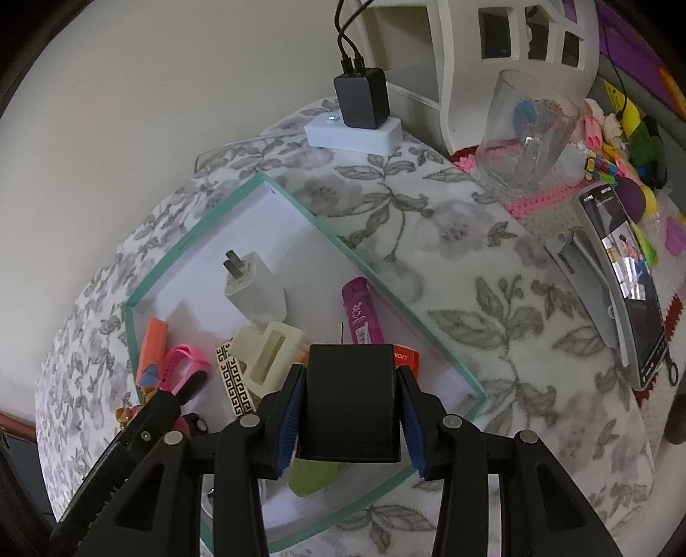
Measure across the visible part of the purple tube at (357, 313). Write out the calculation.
True span: about 1.9 cm
Endpoints: (347, 316), (374, 309)
Span in the image = sqrt((374 - 347)^2 + (316 - 309)^2) = 28 px
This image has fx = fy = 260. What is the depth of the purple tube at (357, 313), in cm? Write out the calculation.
Distance from the camera = focal length * true span / span in the image = 260 * 1.9 / 28 = 17.6 cm
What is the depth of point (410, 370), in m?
0.106
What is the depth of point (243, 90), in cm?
31.3
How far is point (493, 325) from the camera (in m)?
0.169
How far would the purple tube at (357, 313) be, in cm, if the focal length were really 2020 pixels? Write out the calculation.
Distance from the camera = focal length * true span / span in the image = 2020 * 1.9 / 28 = 137.1 cm
